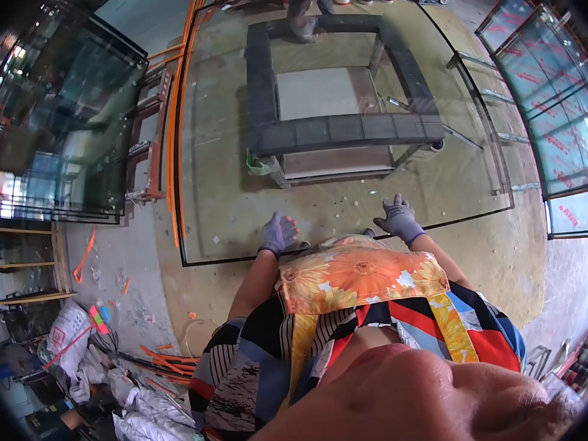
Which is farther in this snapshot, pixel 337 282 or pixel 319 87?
pixel 319 87

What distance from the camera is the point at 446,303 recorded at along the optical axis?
0.613 feet

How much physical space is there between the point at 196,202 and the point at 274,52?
128.9cm

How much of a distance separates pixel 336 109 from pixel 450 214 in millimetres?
965

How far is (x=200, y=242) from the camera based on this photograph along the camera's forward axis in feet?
4.74

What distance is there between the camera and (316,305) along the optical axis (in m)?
0.22

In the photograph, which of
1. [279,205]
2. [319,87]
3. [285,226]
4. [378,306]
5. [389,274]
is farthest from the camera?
[279,205]

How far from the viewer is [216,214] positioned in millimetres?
1427

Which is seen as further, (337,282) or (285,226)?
(285,226)

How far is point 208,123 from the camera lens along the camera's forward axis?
57.42 inches

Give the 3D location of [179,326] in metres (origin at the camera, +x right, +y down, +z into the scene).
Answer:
(-0.842, 0.778, 1.372)

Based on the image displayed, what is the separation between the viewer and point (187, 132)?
148.0 centimetres

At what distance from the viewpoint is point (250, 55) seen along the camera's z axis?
0.72 meters

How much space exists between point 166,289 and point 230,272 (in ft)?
1.81

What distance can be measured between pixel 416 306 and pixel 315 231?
114.1cm

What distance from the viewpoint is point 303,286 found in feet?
0.81

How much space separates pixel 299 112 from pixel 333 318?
3.803ft

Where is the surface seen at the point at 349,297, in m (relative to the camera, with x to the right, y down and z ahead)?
(0.058, 0.080, 0.222)

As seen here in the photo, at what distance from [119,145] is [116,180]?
0.31 metres

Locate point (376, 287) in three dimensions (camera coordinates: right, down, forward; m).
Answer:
(0.088, 0.072, 0.222)

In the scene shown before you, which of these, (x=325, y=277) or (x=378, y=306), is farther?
(x=325, y=277)

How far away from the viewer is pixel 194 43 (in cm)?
150.4

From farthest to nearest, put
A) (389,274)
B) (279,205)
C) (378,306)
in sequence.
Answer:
(279,205) → (389,274) → (378,306)
